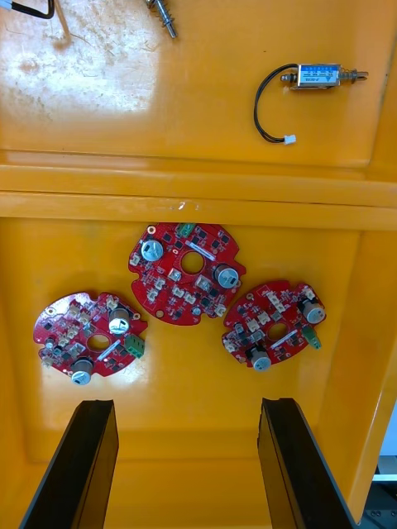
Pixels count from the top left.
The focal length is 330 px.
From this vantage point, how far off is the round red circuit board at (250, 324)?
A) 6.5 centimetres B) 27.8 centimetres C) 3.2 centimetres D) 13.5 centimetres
B) 27.8 centimetres
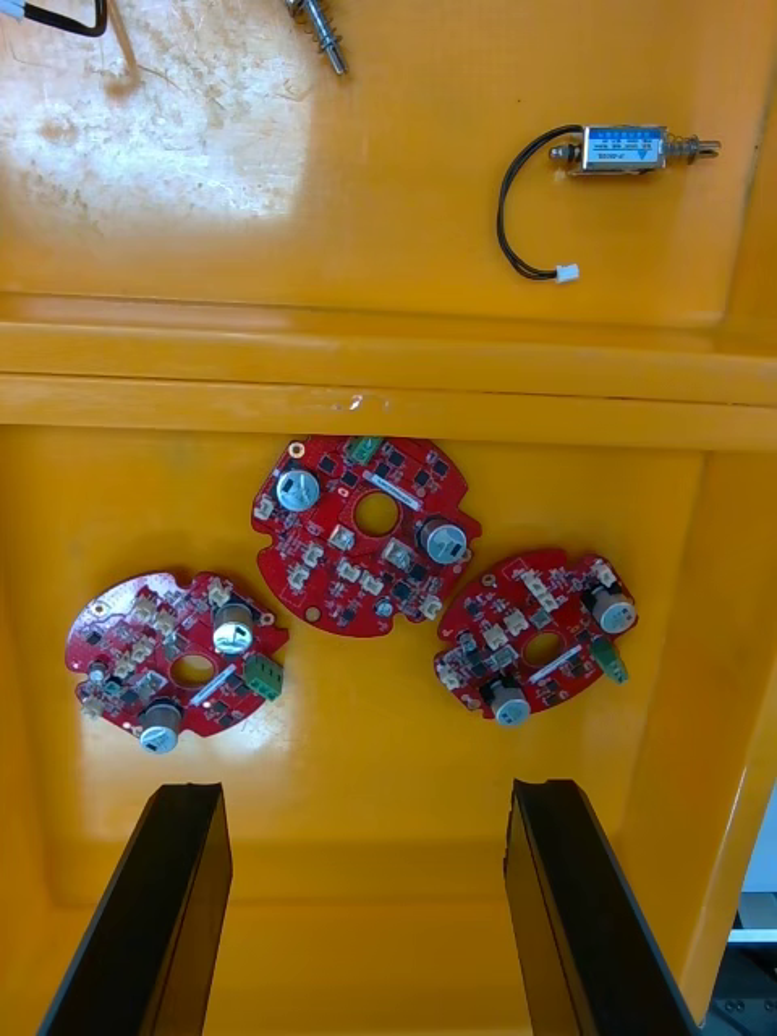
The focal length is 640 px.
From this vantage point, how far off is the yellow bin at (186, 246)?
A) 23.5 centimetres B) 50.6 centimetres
A) 23.5 centimetres
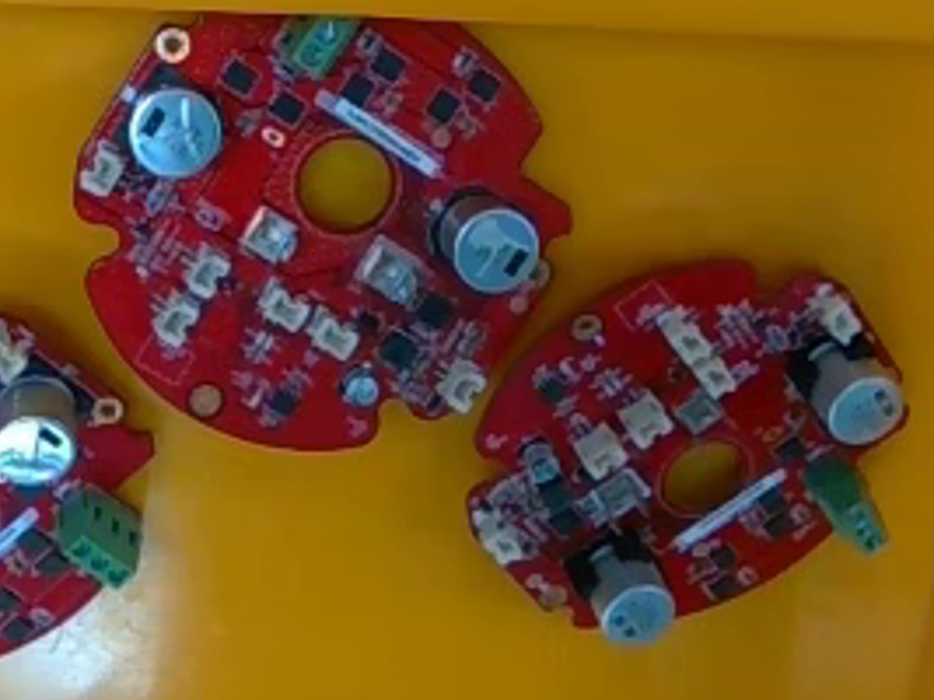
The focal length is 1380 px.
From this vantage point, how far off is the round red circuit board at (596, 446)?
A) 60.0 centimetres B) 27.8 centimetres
B) 27.8 centimetres
